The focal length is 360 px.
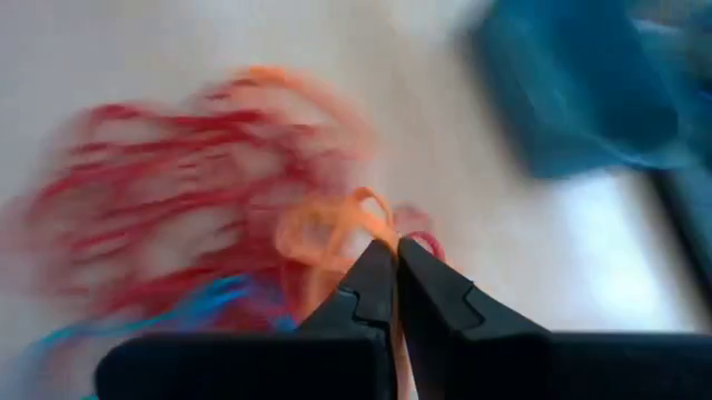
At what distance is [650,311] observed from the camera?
0.816 ft

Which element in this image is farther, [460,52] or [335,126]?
[460,52]

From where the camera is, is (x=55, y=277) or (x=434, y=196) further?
(x=434, y=196)

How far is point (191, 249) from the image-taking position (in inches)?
6.04

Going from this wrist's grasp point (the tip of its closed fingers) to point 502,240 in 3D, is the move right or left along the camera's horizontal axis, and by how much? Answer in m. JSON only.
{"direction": "right", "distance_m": 0.078}

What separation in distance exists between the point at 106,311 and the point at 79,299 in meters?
0.01

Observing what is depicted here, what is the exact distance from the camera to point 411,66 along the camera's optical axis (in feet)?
0.76

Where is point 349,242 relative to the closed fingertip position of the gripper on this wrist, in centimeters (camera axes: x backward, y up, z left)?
(-6.6, -0.2, 1.3)

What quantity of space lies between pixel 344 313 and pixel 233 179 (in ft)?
0.39

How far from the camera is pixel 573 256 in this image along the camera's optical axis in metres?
0.24

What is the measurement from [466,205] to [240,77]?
144mm

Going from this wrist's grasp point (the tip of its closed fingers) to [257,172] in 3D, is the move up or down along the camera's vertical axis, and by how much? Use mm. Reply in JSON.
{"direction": "up", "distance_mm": 31}

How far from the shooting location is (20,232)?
135mm

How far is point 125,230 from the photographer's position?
0.477 ft

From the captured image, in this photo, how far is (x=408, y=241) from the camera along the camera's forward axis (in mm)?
101

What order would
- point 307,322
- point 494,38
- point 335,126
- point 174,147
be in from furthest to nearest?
1. point 494,38
2. point 335,126
3. point 174,147
4. point 307,322

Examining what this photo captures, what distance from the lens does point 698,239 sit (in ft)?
0.92

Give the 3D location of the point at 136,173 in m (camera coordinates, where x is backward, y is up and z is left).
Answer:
(-0.152, 0.011, 0.093)

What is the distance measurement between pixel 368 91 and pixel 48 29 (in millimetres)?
152

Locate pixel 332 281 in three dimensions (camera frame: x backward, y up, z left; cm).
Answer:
(-16.8, -3.8, 1.1)

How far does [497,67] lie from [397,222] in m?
0.13

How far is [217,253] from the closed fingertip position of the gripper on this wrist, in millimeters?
84

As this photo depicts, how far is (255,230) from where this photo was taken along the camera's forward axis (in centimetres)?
16.3

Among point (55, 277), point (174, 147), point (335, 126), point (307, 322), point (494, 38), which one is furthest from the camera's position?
point (494, 38)

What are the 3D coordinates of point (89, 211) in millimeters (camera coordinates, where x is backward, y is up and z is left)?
(-143, -5, 106)

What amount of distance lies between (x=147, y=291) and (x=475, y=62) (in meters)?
0.24

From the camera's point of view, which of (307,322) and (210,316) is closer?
(307,322)
